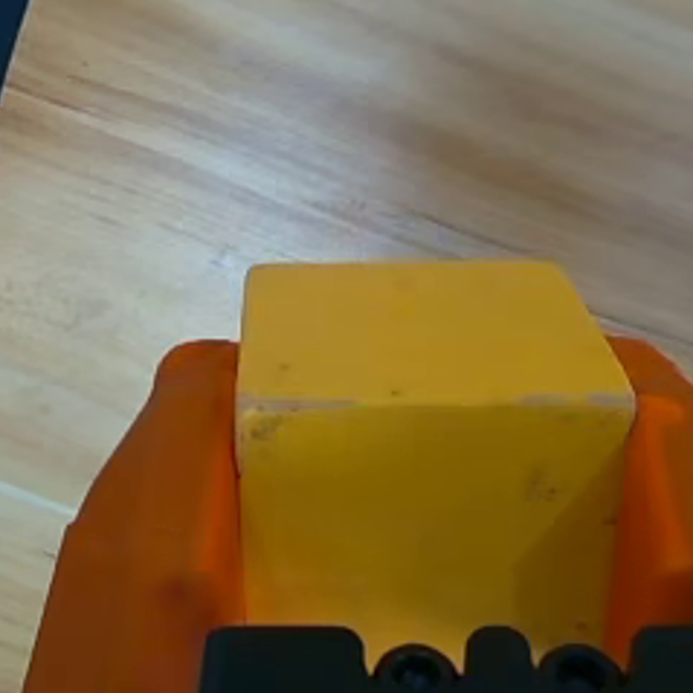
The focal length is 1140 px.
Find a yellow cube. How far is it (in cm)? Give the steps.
Position in the image: (436, 410)
Endpoints: (239, 464), (621, 457)
Size in the image = √((621 - 239)² + (464 - 457)²) = 382 px
Physical size ≈ 4.2 cm
Distance = focal length × physical size / size in the image = 1140 × 4.2 / 382 = 12.5 cm
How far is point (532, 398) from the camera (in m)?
0.121
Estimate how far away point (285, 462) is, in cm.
12.3
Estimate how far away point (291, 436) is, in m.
0.122
